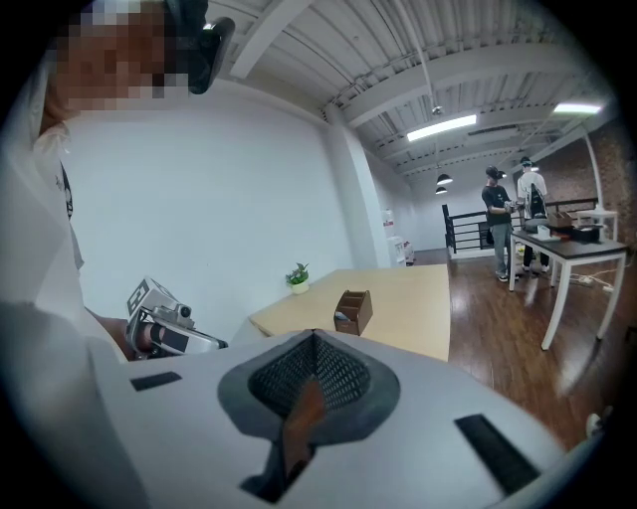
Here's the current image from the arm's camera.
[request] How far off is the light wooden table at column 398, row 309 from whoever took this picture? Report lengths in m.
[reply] 0.58 metres
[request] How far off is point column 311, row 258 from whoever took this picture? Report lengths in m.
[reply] 1.32 metres
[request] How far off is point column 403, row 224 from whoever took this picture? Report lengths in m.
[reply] 3.78 metres
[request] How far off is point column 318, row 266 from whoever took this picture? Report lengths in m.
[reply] 1.38 metres
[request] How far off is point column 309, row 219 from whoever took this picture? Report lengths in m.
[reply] 1.34 metres
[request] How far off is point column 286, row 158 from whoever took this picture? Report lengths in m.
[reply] 1.20 metres
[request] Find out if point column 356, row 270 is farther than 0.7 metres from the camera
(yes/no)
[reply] yes
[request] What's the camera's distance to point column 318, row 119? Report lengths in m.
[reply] 1.43 metres
